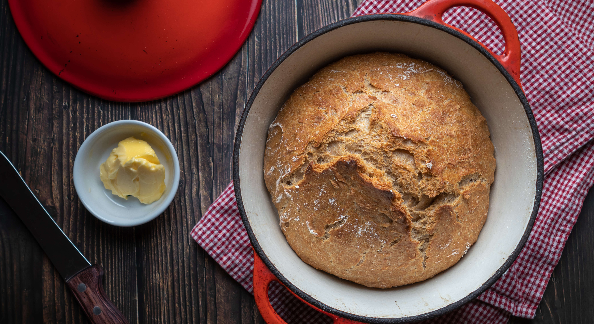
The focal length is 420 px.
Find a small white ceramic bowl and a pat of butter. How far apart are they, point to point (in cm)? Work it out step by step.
Small white ceramic bowl: pixel (104, 196), depth ≈ 39.2 cm
Pat of butter: pixel (133, 171), depth ≈ 36.2 cm
Offset in the image plane ≈ 4.6 cm
Depth offset = 39.2 − 36.2 = 3.0 cm
Distance = √(offset in the image plane² + depth offset²) = √(4.6² + 3.0²) = 5.5 cm
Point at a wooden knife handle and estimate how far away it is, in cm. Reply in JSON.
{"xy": [94, 297], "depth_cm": 38.1}
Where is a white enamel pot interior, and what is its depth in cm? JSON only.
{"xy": [504, 187], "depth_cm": 33.7}
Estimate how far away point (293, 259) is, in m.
0.333
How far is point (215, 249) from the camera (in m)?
0.386
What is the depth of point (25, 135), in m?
0.397
